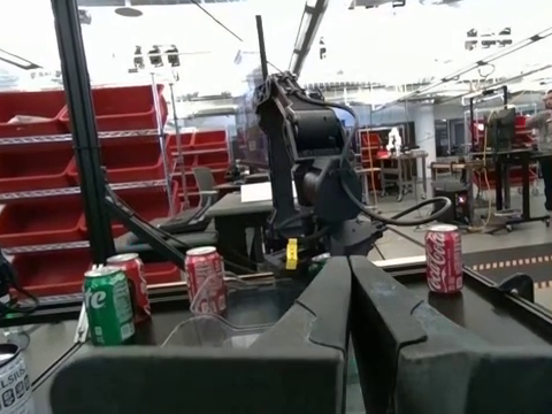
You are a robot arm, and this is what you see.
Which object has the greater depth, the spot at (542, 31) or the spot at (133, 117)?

The spot at (542, 31)

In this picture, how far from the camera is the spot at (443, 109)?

532 cm

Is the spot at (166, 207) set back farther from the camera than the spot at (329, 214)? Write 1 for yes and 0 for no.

1

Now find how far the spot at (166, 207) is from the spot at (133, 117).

62 cm

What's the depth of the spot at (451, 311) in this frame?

60 cm

